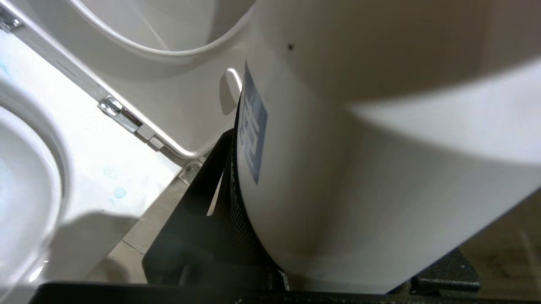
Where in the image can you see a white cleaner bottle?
[359, 168]

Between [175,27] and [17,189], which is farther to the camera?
[17,189]

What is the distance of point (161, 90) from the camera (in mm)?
325

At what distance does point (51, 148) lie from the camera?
0.352 meters

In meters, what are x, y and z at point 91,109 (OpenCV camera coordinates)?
(-0.235, -0.054, 0.350)

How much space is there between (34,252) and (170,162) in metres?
0.189

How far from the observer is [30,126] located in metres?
0.347

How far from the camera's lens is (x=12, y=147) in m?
0.359

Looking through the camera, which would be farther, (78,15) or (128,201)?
(128,201)

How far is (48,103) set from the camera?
0.320m

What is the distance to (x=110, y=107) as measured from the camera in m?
0.359

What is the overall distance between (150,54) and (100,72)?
8.3 centimetres

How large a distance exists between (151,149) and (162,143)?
0.024 meters

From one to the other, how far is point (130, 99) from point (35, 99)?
0.101 meters

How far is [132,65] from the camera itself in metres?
0.308

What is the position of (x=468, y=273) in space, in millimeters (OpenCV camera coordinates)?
(54, 34, 74)

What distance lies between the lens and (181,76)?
0.305 m
